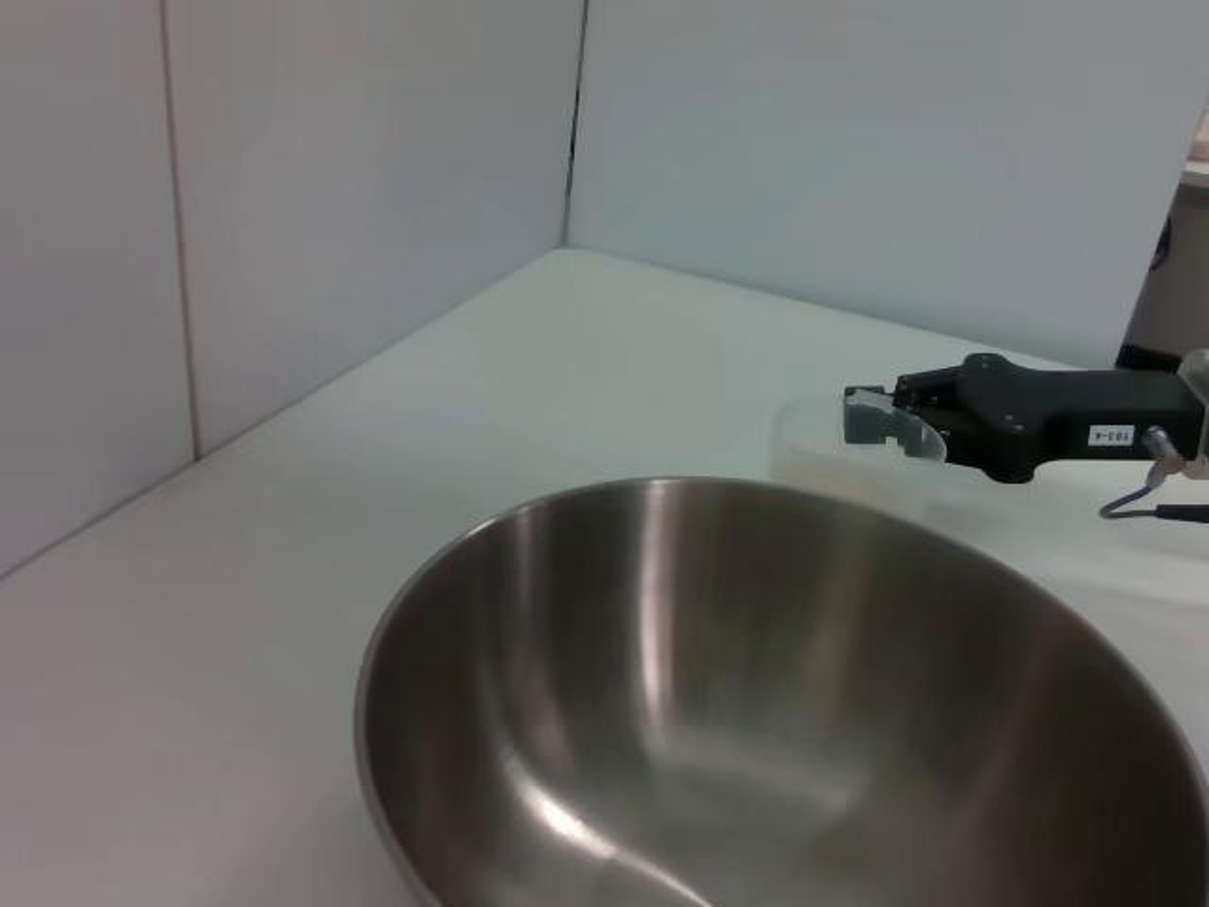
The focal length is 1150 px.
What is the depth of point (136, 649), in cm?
43.2
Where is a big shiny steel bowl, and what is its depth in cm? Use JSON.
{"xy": [686, 690], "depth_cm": 40.5}
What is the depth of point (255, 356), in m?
0.564
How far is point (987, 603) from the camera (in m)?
0.368
